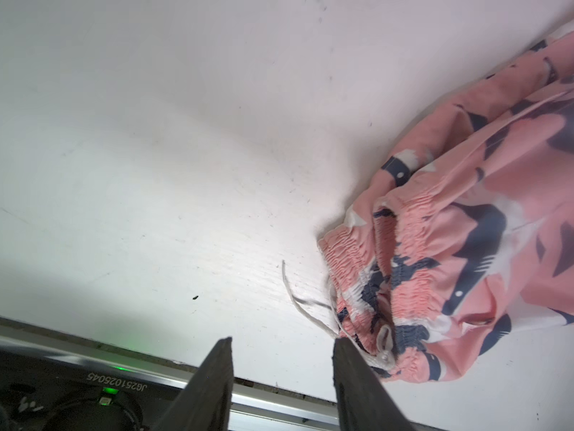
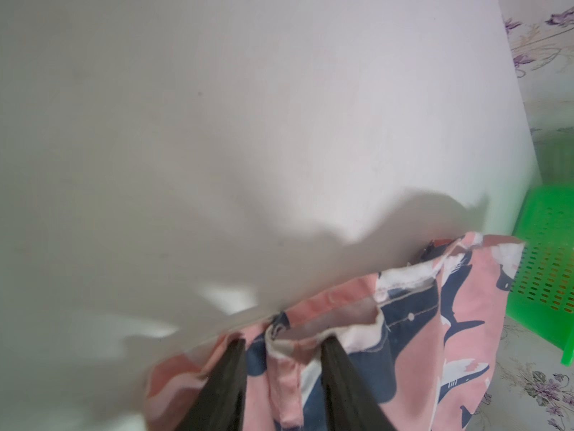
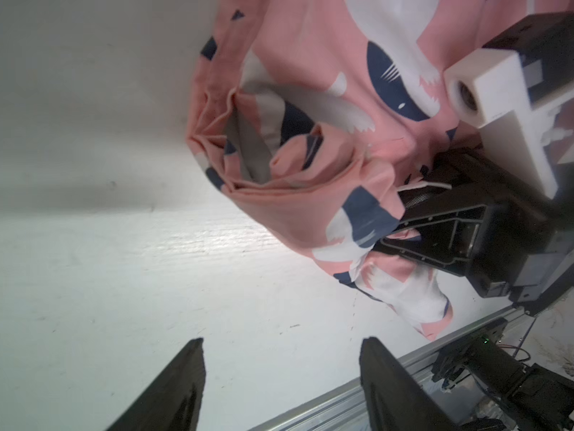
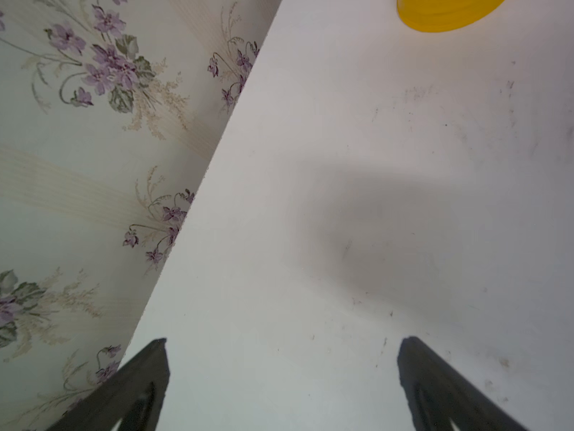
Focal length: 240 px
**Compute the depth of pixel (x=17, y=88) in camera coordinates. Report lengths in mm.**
roughly 191 mm

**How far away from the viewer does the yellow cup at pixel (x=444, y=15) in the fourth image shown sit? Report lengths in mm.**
roughly 200 mm

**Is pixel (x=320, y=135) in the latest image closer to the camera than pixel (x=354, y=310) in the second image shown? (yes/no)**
no

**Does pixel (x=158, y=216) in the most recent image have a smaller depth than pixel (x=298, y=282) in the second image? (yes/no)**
no

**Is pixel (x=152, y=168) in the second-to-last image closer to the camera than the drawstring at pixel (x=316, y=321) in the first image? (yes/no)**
yes

